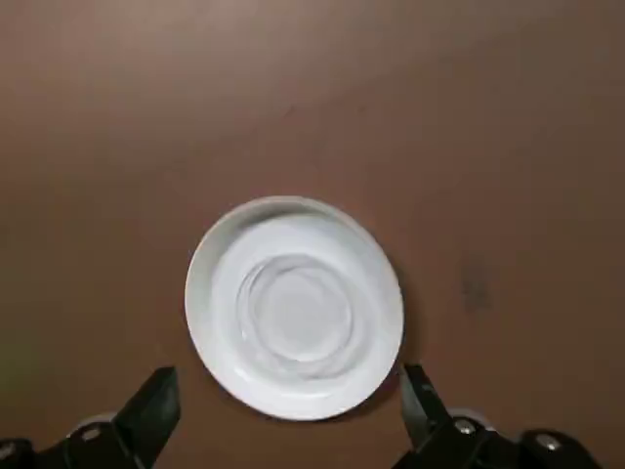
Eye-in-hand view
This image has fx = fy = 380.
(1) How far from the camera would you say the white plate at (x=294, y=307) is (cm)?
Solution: roughly 32.2 cm
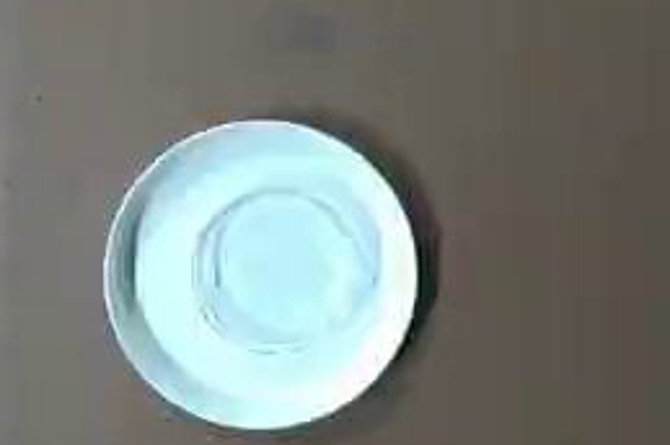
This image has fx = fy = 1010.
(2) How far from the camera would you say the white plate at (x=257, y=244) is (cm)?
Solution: roughly 60.7 cm
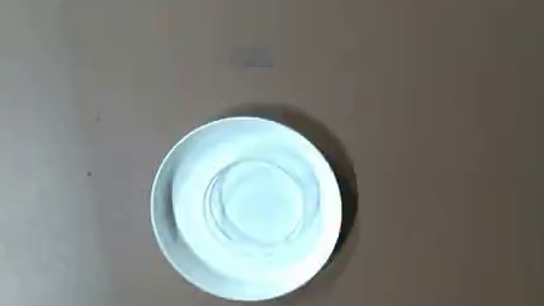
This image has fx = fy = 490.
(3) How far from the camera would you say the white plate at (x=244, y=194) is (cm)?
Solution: roughly 48.3 cm
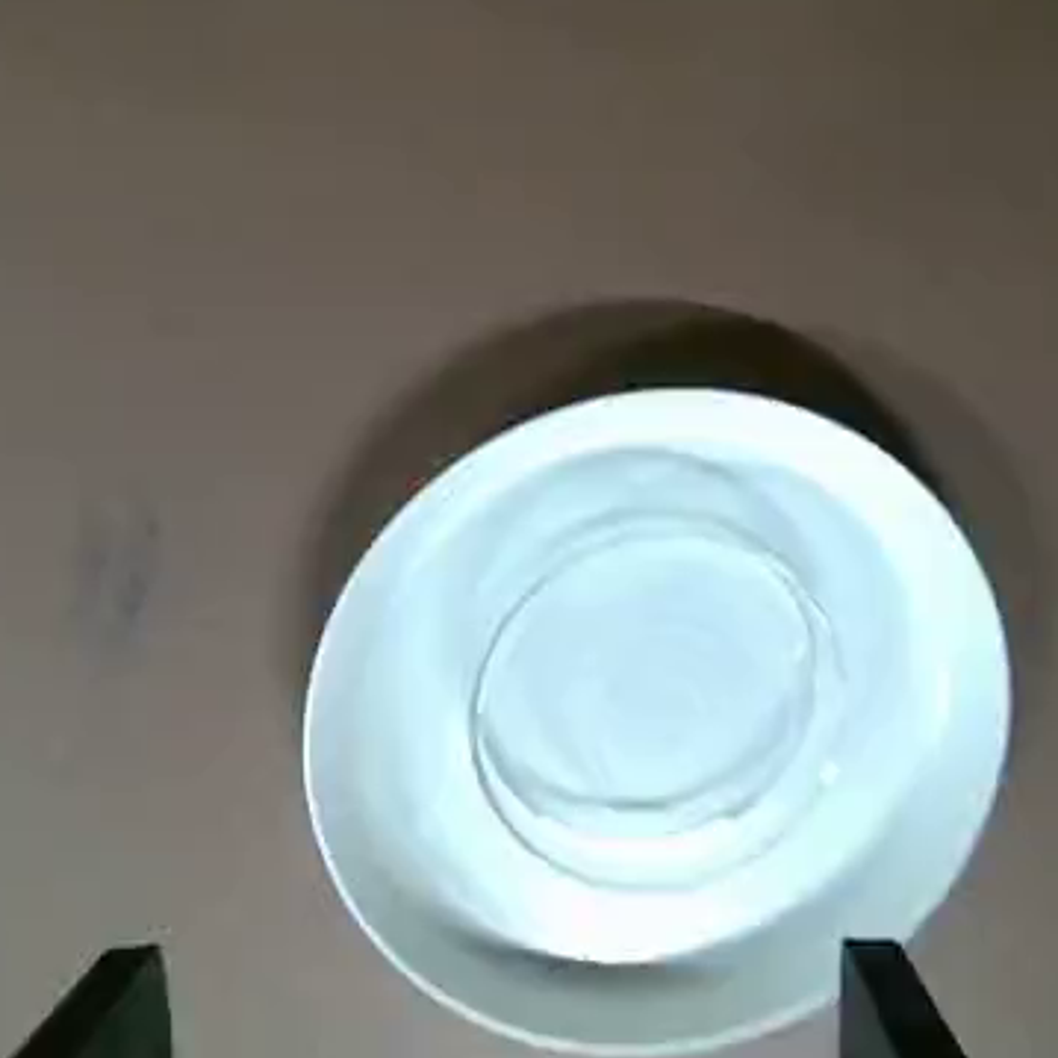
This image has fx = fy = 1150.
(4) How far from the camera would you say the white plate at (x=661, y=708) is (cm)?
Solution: roughly 31.1 cm
